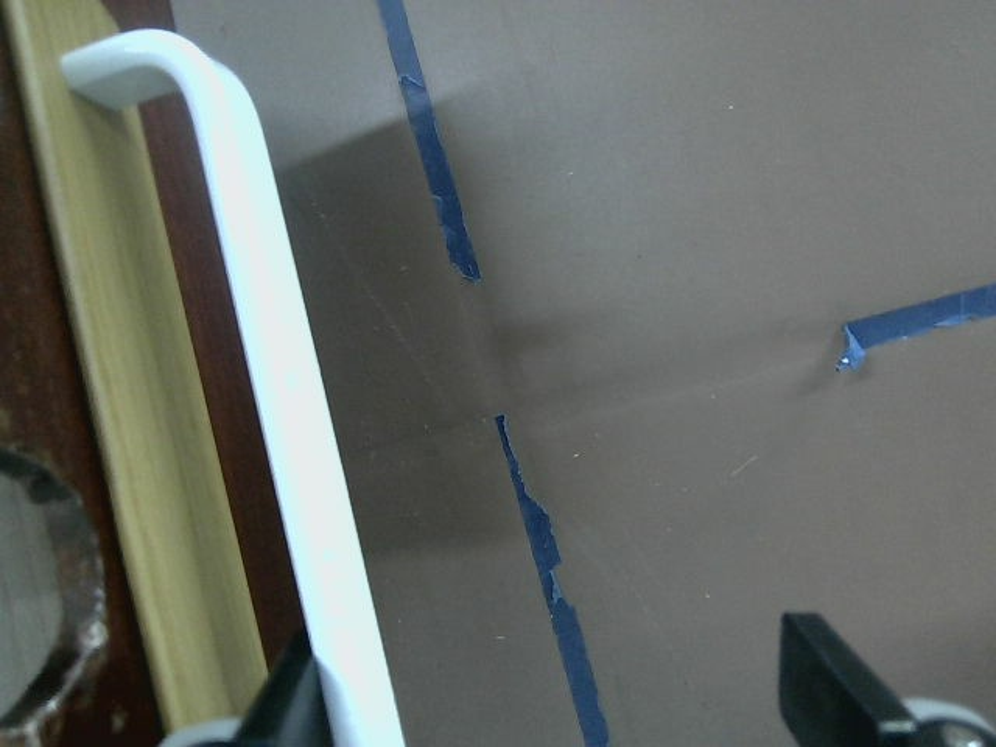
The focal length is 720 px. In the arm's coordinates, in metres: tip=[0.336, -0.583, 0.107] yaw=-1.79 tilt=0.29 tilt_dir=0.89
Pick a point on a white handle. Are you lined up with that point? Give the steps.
White handle: at (129, 69)
Going straight down, the gripper lands at: (613, 533)
Gap right in the picture ≈ -0.081 m
Gap up in the picture ≈ 0.123 m
Picture right, in the arm's axes = (cos(yaw), sin(yaw)) = (cos(-1.79), sin(-1.79)) = (-0.217, -0.976)
Picture up, in the arm's axes = (-sin(yaw), cos(yaw)) = (0.976, -0.217)
Move = gap right * picture right + gap up * picture up = -0.081 * (-0.217, -0.976) + 0.123 * (0.976, -0.217) = (0.138, 0.052) m
New position = tip + move = (0.336, -0.583) + (0.138, 0.052) = (0.474, -0.531) m
Length of the move = sqrt(0.138^2 + 0.052^2) = 0.147 m
Lined up (within 0.02 m)? 0.147 >= 0.02, so no
